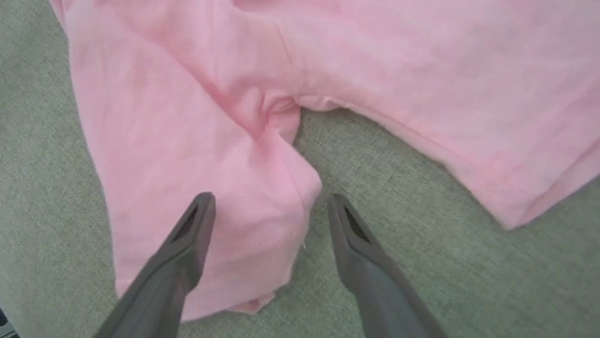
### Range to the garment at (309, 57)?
Roughly 119 mm

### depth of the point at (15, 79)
Roughly 169 mm

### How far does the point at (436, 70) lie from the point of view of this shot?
Roughly 126 mm

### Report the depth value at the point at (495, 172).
Roughly 119 mm

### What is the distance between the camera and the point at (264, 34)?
Roughly 117 mm

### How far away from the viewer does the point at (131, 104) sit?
Roughly 122 mm

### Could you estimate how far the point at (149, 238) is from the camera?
Roughly 117 mm

